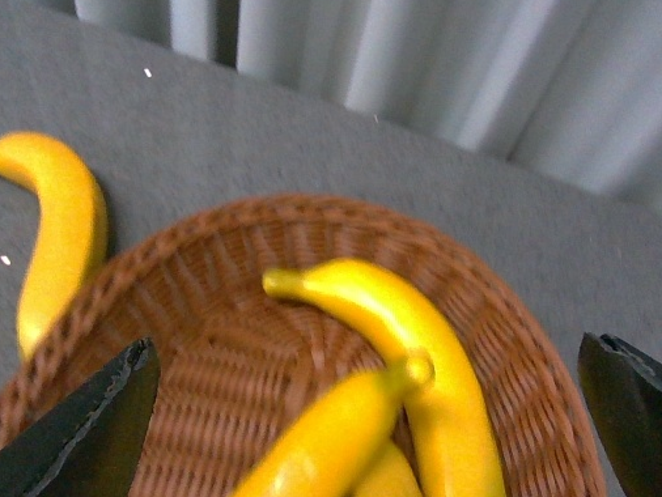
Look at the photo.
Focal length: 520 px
[INFO] the point at (312, 81) depth value (cm): 52.1
[INFO] the point at (140, 68) depth beyond the loose banana at (62, 228) (cm): 17.4
[INFO] nearer the camera, the point at (654, 196) or the point at (300, 283): point at (300, 283)
[INFO] d(the point at (300, 283), the loose banana at (62, 228)) (cm): 14.4
[INFO] range to the point at (215, 222) (cm): 28.8
